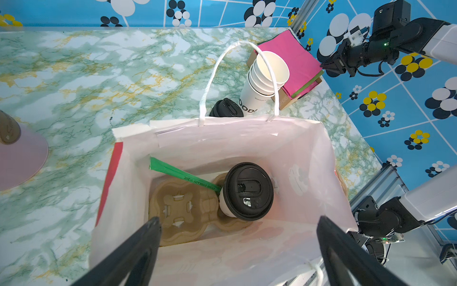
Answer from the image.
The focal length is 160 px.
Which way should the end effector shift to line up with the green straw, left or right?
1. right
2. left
2. left
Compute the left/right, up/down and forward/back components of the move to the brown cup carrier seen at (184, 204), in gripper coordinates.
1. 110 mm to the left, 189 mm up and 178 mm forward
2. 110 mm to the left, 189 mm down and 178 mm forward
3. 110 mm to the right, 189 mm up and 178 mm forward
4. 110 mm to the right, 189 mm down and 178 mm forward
2. 110 mm to the left, 189 mm down and 178 mm forward
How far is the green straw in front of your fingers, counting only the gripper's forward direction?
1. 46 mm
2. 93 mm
2. 93 mm
